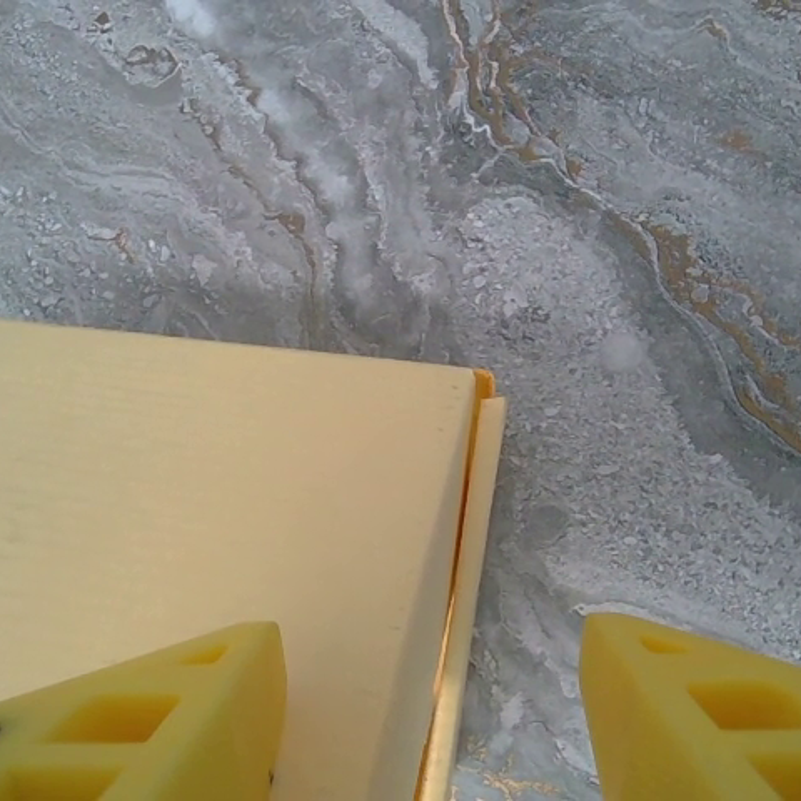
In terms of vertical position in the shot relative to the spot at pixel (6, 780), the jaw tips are further up.
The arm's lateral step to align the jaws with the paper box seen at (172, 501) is 2 in left.
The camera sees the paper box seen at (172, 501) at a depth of 5 in.
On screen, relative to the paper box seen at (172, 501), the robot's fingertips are lower.
